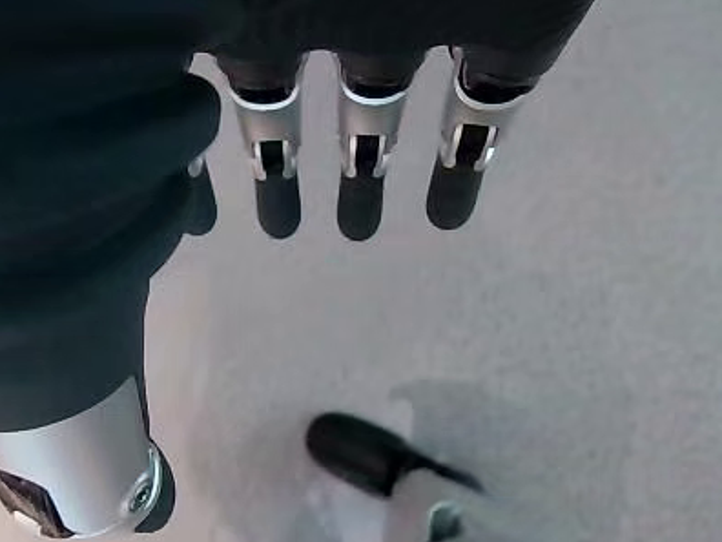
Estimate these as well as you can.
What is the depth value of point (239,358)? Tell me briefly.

The distance between the lens and point (239,358) is 647 millimetres.

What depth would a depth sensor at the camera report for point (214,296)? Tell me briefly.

Point (214,296) lies at roughly 675 millimetres from the camera.

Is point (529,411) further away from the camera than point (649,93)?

No

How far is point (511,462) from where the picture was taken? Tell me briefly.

The camera is separated from point (511,462) by 596 millimetres.

